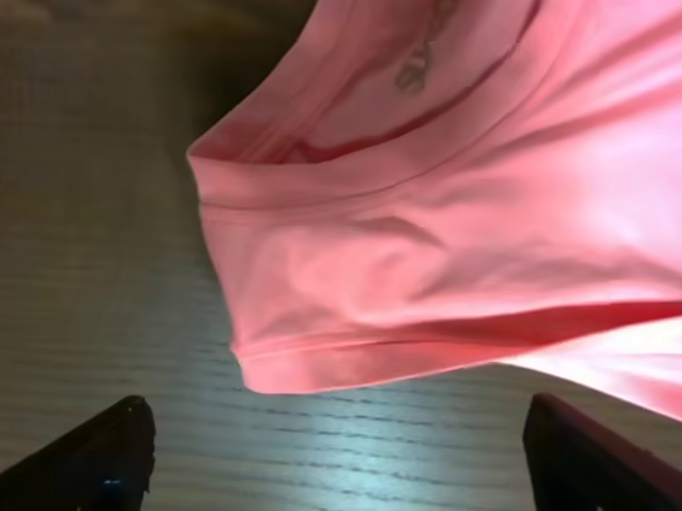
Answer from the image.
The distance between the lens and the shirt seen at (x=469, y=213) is 162 millimeters.
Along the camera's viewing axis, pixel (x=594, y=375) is 175 millimeters out.
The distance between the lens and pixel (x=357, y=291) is 161 millimeters.
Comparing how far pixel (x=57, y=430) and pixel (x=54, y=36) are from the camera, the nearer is pixel (x=54, y=36).
